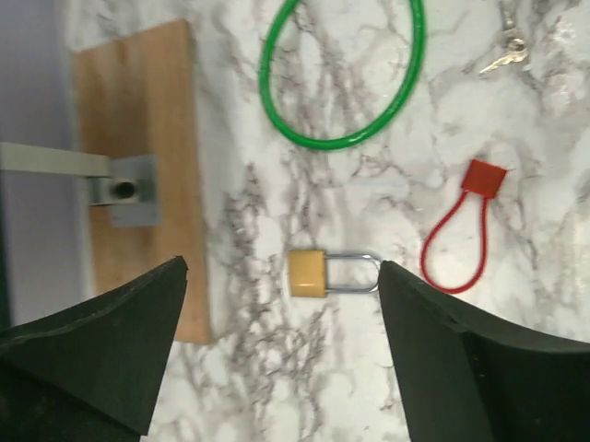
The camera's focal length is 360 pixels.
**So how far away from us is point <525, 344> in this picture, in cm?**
6.6cm

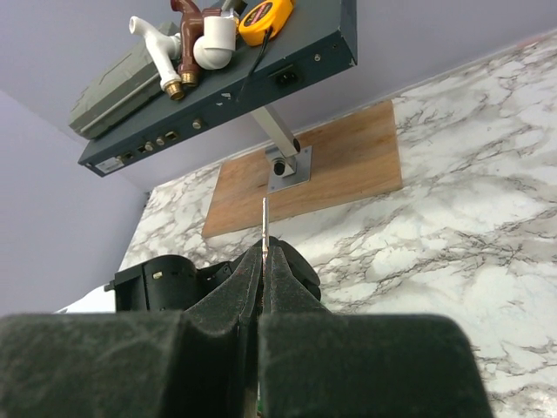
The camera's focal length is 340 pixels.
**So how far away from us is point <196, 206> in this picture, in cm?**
86.7cm

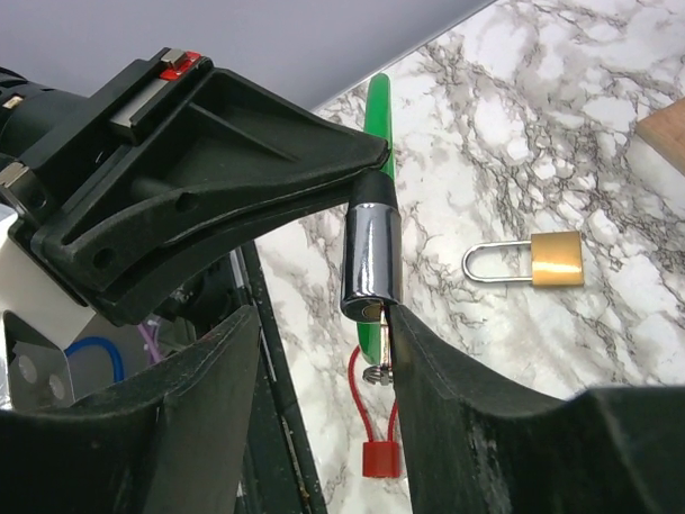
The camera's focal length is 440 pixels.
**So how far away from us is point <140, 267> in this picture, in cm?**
16.5cm

